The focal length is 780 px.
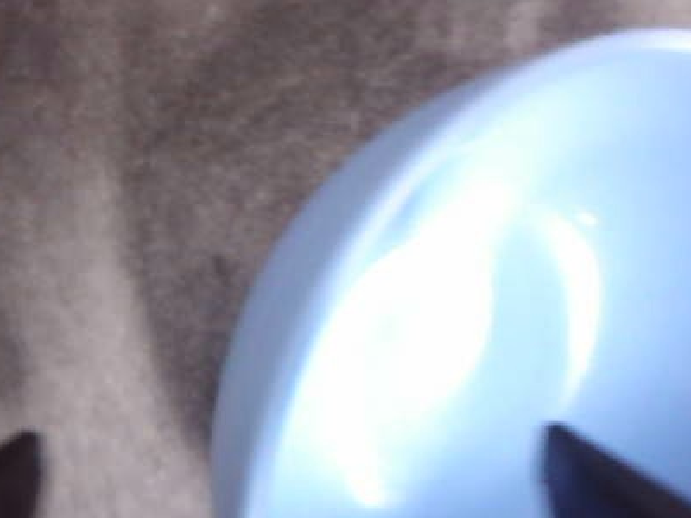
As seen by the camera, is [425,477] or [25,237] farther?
[425,477]

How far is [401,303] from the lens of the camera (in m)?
0.164

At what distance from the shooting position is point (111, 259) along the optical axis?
5.47 inches

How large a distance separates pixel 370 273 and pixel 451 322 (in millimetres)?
24

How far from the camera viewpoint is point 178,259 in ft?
0.476

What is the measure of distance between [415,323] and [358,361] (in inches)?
0.59

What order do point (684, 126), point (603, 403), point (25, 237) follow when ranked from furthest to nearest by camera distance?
point (603, 403), point (684, 126), point (25, 237)

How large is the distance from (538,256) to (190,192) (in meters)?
0.078

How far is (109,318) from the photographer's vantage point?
14.1cm

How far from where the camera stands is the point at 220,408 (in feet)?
0.378

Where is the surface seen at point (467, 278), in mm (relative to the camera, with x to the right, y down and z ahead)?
(26, 4, 170)

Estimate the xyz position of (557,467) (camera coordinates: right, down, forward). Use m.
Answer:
(0.030, 0.030, 0.116)

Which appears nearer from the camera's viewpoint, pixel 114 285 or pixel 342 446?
pixel 114 285

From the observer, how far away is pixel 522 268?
174 millimetres

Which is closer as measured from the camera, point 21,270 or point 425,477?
point 21,270

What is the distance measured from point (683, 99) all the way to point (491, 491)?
91mm

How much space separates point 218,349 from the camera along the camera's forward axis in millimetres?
152

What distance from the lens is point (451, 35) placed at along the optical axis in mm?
165

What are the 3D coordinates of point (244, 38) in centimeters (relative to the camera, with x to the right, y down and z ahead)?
(-1.9, -4.1, 14.3)

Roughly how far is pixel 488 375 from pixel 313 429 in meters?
0.043

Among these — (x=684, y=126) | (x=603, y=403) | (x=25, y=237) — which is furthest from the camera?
(x=603, y=403)

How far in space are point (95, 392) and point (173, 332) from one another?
0.018 m

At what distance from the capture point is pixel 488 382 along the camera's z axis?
177mm
